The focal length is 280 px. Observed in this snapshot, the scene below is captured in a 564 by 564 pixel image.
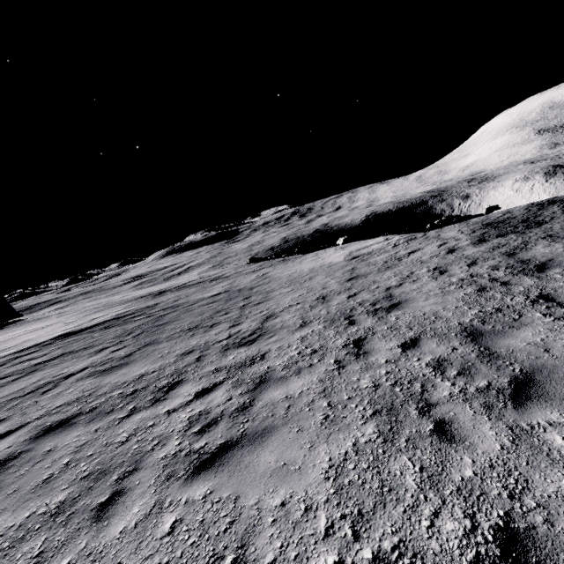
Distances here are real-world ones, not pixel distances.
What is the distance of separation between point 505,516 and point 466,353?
9.47 ft

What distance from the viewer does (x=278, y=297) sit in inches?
475

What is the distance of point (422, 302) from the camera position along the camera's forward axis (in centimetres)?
757

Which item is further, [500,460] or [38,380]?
[38,380]

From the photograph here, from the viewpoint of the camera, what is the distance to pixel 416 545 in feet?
7.46

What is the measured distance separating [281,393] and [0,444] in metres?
5.44

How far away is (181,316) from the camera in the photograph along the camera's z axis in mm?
12578

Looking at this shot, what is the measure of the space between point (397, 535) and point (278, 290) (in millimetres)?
11293

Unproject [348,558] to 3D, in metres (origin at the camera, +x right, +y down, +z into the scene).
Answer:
(0.54, 2.25, 2.29)

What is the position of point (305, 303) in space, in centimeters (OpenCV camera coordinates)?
(83, 77, 1002)

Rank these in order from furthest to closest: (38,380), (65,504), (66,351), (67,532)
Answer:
(66,351), (38,380), (65,504), (67,532)

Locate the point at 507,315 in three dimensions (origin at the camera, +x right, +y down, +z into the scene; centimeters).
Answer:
(465, 68, 583)

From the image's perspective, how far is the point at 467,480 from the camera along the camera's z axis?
270 cm

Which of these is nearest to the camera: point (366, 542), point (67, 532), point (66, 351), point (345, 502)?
point (366, 542)

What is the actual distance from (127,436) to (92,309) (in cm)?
2163

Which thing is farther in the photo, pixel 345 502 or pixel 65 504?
pixel 65 504

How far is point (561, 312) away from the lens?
536 cm

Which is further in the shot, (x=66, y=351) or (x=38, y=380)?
(x=66, y=351)

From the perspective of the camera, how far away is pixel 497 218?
1522 cm

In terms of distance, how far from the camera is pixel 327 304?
9.34m

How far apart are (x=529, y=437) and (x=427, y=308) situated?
428 centimetres

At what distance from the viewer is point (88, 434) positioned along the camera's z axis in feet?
16.5

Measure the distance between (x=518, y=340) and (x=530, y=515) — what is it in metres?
3.38
